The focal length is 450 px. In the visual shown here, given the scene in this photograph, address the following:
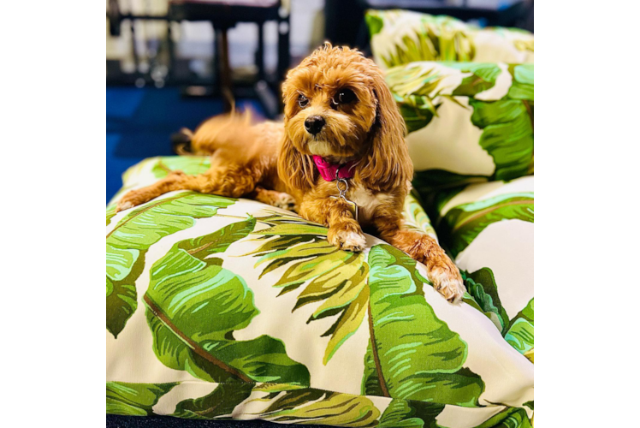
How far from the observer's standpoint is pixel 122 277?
0.73 meters

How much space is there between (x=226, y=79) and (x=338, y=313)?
7.78ft

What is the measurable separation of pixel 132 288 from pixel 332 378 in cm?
35

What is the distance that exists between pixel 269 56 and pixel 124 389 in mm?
2868

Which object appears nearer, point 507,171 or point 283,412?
point 283,412

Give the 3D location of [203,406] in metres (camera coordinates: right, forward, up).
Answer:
(-0.18, 0.71, -0.30)

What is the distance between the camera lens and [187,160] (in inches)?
51.1

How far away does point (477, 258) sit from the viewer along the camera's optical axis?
98cm

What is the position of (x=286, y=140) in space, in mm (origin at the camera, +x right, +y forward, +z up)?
(-62, 825, 133)

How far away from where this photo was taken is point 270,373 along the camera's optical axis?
70 centimetres

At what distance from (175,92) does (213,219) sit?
2961 mm

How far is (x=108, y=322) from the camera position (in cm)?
70

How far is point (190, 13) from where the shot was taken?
236 cm

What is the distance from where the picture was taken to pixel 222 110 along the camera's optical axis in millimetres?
3002

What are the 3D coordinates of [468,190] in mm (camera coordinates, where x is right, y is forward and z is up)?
(414, 1260, 66)

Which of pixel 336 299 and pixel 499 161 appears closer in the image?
pixel 336 299

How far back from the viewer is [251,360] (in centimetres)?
70

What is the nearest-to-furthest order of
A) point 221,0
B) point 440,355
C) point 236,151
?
point 440,355
point 236,151
point 221,0

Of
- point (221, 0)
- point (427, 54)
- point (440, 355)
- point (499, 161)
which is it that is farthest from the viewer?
point (221, 0)

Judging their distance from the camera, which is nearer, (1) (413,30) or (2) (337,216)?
(2) (337,216)

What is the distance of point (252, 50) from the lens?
3312 millimetres

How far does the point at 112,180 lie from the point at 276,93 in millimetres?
1286

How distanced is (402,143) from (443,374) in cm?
37
